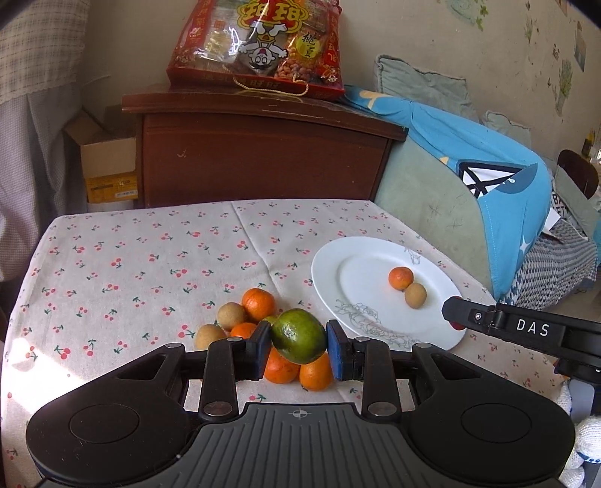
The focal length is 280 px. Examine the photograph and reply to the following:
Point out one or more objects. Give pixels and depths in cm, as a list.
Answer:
- blue cloth (488, 164): 32.4 cm
- cardboard box (106, 164): 42.4 cm
- dark wooden cabinet (258, 150): 41.5 cm
- green fruit (298, 336): 13.4 cm
- red snack bag (258, 45): 44.8 cm
- white plate (360, 263): 35.7 cm

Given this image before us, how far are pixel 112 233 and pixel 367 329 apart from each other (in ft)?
1.068

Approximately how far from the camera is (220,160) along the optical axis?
15.83 inches

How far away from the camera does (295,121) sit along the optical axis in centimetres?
40.3

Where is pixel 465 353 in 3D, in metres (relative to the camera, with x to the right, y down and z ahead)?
(0.185, 0.106, 0.264)

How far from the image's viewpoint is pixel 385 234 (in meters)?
0.450

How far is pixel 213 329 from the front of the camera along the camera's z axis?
209 mm

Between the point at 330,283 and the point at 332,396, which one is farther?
the point at 330,283

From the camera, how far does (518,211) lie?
0.293 meters

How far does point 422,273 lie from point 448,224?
11.6 cm

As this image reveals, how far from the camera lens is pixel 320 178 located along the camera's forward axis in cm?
48.8

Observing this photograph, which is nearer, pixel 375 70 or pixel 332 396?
pixel 332 396

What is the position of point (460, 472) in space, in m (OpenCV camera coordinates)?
(0.031, 0.042, 0.036)

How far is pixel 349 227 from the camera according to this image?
1.445 feet

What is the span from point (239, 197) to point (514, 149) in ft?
1.435

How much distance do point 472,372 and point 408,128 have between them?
51.7 cm

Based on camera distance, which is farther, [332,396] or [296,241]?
[296,241]

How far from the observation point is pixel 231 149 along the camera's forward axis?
39.7 centimetres
